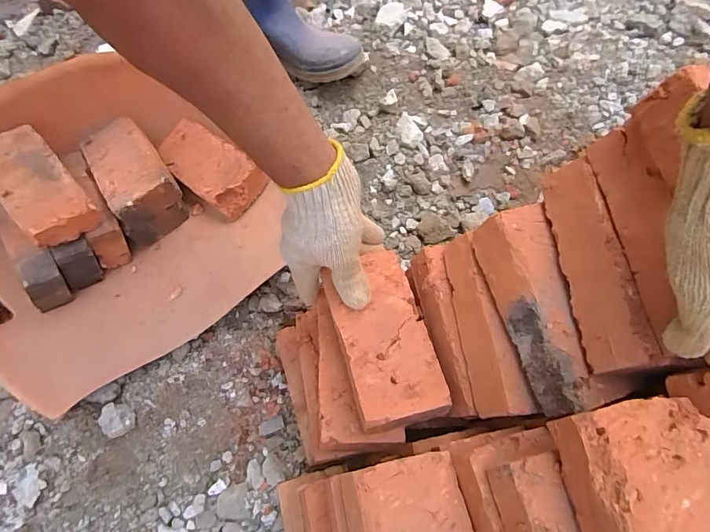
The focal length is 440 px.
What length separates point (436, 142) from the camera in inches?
28.78

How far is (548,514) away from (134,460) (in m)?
0.472

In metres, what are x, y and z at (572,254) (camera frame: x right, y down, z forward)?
(0.162, -0.008, 0.330)

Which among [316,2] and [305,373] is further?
[316,2]

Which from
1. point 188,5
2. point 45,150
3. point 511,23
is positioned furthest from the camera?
point 511,23

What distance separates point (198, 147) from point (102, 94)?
0.155 m

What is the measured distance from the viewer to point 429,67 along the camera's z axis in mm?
809

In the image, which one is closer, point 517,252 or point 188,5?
point 188,5

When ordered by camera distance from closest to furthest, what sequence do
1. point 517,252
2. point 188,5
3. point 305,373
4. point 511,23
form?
point 188,5 < point 517,252 < point 305,373 < point 511,23

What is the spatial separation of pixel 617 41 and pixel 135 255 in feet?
3.073

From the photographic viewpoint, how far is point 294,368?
518mm

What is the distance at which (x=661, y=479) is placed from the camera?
230 mm

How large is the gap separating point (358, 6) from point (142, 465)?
0.860 meters

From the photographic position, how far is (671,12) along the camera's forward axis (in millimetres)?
875

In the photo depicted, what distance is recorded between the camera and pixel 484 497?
297mm

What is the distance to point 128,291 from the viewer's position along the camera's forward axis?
595 mm

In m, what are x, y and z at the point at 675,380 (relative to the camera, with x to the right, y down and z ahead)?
(0.203, 0.073, 0.281)

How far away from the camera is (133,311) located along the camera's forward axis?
57.8 centimetres

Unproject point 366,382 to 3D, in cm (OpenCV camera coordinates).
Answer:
(1.0, 9.9, 37.7)

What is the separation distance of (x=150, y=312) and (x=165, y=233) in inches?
4.50

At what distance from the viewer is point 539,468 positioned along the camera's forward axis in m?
0.271

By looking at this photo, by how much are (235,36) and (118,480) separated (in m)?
0.502

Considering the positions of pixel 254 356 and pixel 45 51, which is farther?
pixel 45 51
